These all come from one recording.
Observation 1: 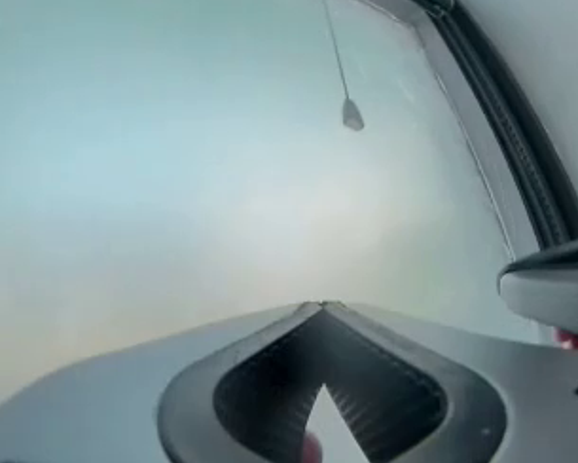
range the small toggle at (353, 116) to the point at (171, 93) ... 209 mm.
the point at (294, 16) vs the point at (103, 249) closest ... The point at (103, 249).
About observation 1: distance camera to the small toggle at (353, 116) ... 322 mm.
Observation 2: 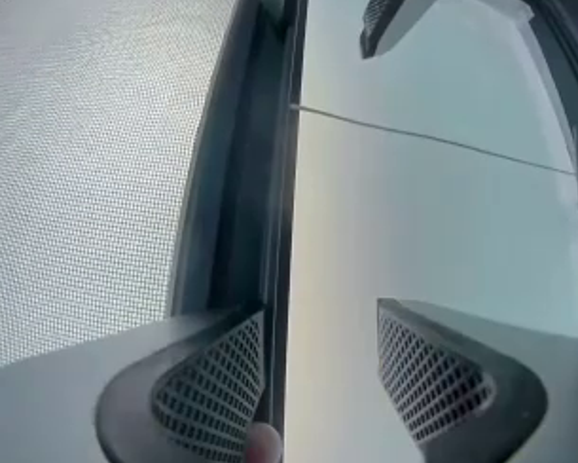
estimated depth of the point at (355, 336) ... 189 mm.
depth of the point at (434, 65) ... 259 mm.
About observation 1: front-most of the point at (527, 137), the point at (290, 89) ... The point at (290, 89).
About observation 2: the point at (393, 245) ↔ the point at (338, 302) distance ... 60 mm.
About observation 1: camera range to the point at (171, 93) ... 227 mm.
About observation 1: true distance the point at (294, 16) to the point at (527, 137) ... 439 mm.
